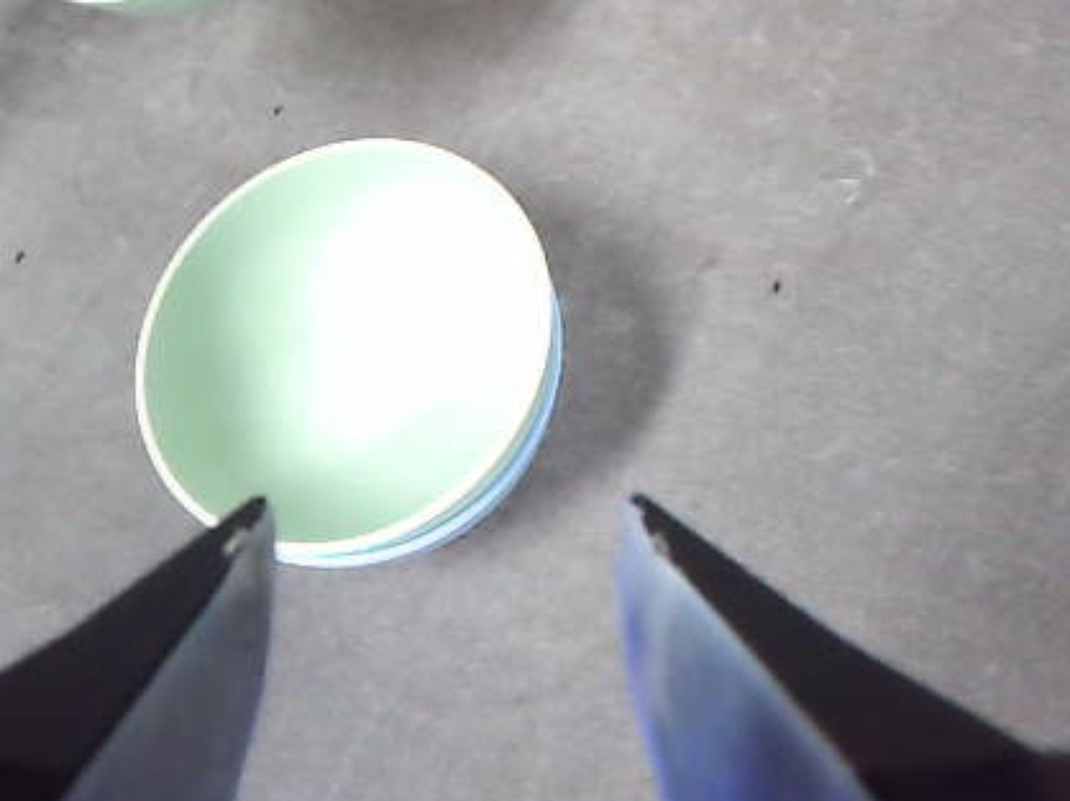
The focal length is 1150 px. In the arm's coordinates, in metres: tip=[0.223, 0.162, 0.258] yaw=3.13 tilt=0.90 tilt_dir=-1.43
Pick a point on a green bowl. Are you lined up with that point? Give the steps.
Green bowl: pixel (346, 339)
Going straight down, the gripper lands at: (588, 797)
Error right in the image ≈ -0.077 m
Error up in the image ≈ 0.148 m
Image right, in the arm's axes = (cos(yaw), sin(yaw)) = (cos(3.13), sin(3.13)) = (-1.000, 0.012)
Image up, in the arm's axes = (-sin(yaw), cos(yaw)) = (-0.012, -1.000)
Move = error right * image right + error up * image up = -0.077 * (-1.000, 0.012) + 0.148 * (-0.012, -1.000) = (0.075, -0.149) m
New position = tip + move = (0.223, 0.162) + (0.075, -0.149) = (0.298, 0.013) m
Length of the move = sqrt(0.075^2 + (-0.149)^2) = 0.167 m
Lined up (within 0.02 m)? 0.167 >= 0.02, so no
